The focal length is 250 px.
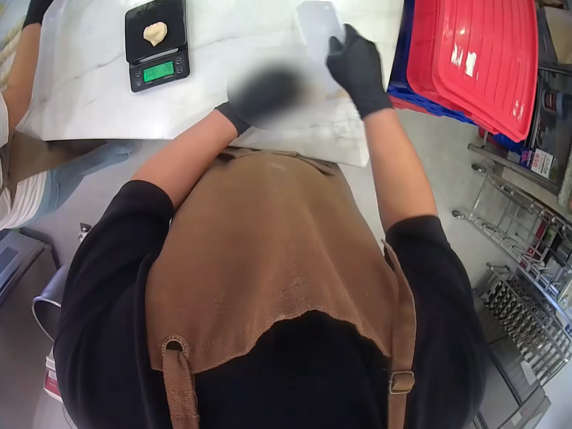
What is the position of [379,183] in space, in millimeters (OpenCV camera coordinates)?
(145, -50, 359)

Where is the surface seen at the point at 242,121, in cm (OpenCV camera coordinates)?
(-7.4, -15.8, 39.1)

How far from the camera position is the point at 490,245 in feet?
6.831

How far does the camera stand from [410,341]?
15.8 cm

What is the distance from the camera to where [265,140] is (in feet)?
1.576

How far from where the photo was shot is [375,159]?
1.122ft

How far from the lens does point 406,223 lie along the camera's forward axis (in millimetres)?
339

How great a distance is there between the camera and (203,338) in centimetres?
14.5

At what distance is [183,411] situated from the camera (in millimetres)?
110

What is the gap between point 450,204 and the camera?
1841mm

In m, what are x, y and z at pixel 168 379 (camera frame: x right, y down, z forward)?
(-0.079, 0.108, 0.120)

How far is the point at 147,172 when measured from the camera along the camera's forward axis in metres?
0.316

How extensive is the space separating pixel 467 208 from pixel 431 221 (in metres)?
2.207
